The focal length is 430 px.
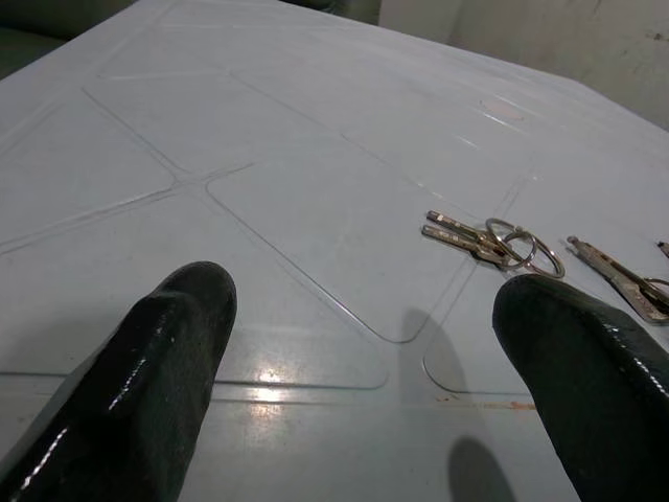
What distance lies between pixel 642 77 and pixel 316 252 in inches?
39.62

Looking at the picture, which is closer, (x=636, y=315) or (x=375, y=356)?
(x=375, y=356)

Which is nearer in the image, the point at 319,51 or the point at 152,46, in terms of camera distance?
the point at 152,46

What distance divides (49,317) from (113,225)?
0.044 metres

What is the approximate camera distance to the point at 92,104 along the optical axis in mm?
215

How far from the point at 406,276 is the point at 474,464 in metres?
0.073

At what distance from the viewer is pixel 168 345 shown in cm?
6.7

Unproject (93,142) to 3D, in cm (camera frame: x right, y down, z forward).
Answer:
(-10.7, -4.7, 18.4)

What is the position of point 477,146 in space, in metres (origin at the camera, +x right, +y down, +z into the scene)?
(0.107, -0.081, 0.330)

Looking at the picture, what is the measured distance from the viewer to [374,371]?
0.123 m

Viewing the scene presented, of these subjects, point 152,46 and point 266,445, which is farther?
point 152,46

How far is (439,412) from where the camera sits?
117 mm

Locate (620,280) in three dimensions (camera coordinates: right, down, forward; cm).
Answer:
(13.5, 1.4, 20.4)

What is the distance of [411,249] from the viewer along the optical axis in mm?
182

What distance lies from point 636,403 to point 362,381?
0.229 feet

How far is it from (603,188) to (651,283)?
0.139 m

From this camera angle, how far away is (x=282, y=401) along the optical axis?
0.353ft

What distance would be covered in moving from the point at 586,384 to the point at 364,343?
0.069m

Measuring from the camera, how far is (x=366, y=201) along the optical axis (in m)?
0.207

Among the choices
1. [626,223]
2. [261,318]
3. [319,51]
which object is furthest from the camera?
[319,51]

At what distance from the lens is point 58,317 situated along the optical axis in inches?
4.30

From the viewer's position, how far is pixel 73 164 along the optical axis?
0.167 meters

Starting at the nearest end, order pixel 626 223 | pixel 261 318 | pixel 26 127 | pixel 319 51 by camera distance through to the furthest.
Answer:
1. pixel 261 318
2. pixel 26 127
3. pixel 626 223
4. pixel 319 51
